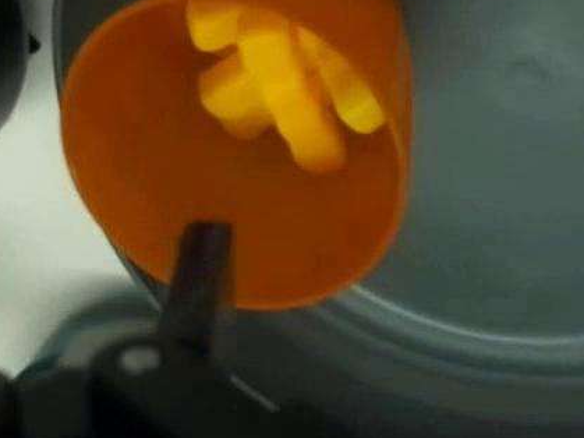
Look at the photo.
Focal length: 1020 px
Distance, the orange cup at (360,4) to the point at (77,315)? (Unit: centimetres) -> My estimate is 19.7 cm.
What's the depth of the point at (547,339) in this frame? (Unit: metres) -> 0.324 m or so.
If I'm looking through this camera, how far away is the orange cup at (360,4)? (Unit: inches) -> Maybe 9.0 in.
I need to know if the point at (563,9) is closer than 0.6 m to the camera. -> Yes.
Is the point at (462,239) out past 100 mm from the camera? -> Yes.
